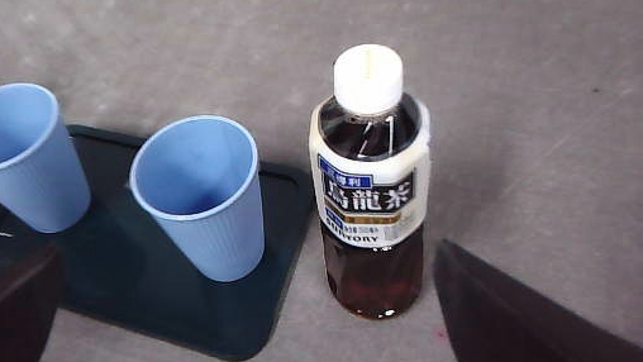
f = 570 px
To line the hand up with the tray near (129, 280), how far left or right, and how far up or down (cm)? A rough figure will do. 9 to the left, then 20 down
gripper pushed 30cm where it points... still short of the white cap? No
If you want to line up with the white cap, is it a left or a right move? right
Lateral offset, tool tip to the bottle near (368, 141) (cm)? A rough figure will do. 6 to the right
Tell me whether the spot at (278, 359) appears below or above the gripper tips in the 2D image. Below
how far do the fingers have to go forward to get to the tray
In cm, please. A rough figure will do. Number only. 26
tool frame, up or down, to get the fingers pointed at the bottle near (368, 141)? down
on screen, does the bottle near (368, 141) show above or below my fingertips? Above
